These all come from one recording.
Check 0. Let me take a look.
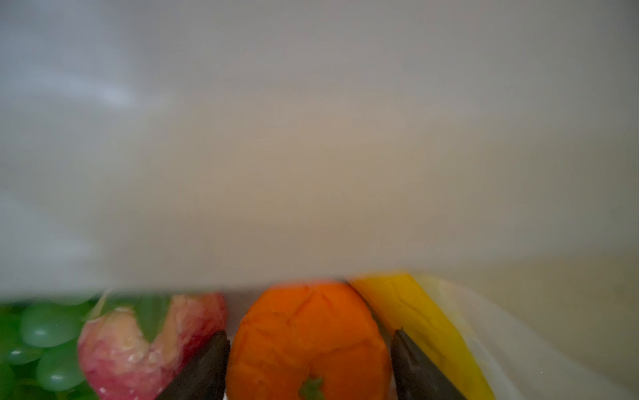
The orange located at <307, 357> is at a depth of 78 mm.
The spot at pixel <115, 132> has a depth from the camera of 145 mm.
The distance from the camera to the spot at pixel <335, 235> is 143 mm.
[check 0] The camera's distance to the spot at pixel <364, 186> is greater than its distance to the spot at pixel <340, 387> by 75 mm.
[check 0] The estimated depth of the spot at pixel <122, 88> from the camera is 152 mm.
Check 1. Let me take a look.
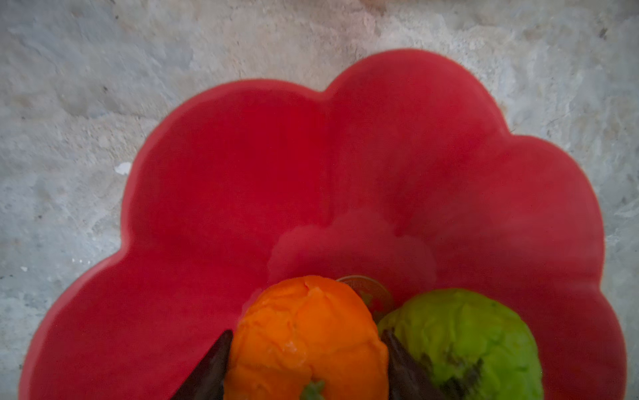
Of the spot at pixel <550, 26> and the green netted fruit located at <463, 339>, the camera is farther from the spot at pixel <550, 26>.
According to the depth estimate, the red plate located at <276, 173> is 110 mm from the camera.
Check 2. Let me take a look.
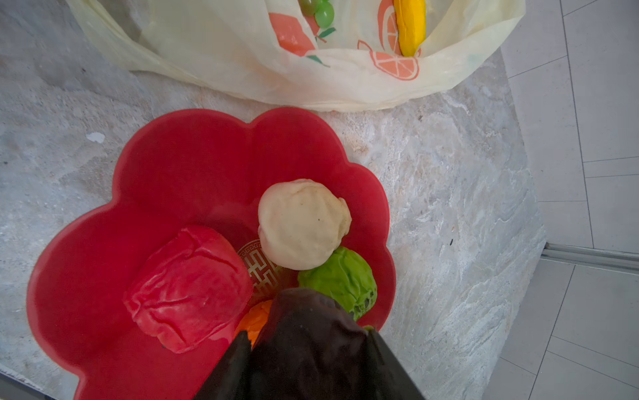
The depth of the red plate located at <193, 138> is 144 mm.
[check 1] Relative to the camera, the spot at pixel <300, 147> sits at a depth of 105 mm.
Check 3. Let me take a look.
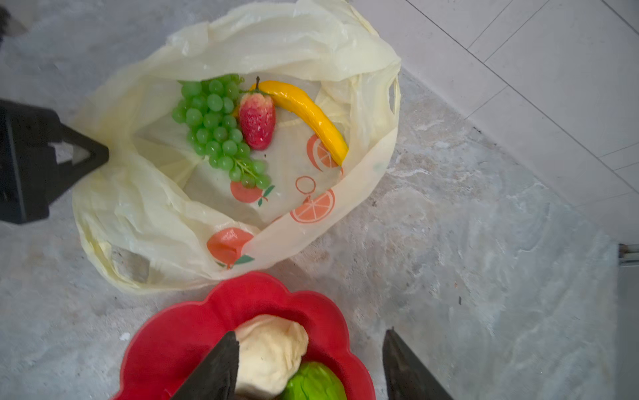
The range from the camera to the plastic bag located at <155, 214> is 213 mm.
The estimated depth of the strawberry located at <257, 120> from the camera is 303 mm.
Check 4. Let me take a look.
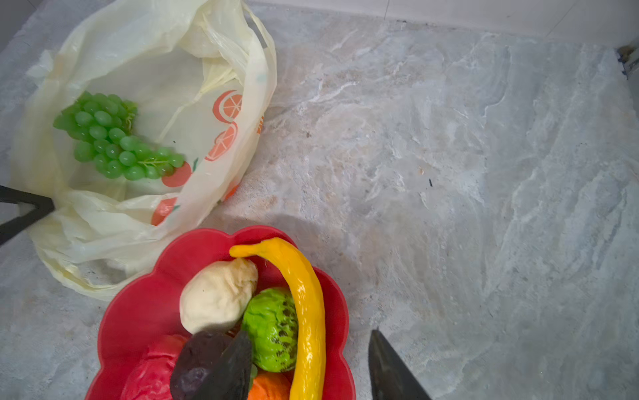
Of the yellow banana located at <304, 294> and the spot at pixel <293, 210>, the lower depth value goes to the yellow banana located at <304, 294>.
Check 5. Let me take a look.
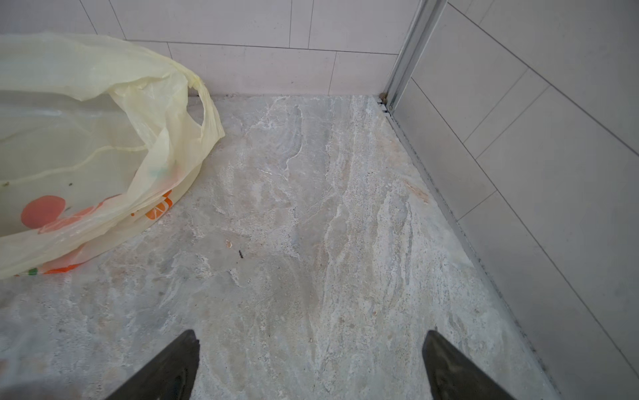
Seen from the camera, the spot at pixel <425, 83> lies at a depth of 447 mm.
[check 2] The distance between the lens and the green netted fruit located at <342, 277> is 181 mm.
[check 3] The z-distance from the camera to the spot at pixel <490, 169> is 443 mm.
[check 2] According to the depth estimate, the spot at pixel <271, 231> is 157 mm from the camera.
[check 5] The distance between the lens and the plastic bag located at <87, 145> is 335 mm.
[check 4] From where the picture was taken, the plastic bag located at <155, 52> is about 271 mm away.
